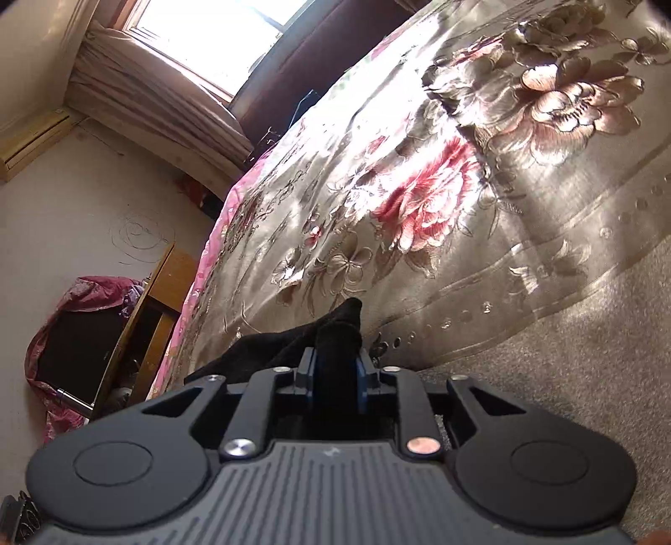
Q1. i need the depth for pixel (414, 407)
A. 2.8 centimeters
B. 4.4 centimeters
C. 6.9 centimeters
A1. C. 6.9 centimeters

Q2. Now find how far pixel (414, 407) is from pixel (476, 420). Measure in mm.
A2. 16 millimeters

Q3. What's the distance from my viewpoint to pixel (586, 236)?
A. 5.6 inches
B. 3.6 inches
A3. B. 3.6 inches

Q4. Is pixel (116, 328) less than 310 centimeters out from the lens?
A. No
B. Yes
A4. B. Yes

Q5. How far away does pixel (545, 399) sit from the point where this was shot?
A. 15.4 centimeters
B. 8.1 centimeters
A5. B. 8.1 centimeters

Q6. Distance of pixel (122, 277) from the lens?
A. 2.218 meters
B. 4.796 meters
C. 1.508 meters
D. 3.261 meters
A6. C. 1.508 meters

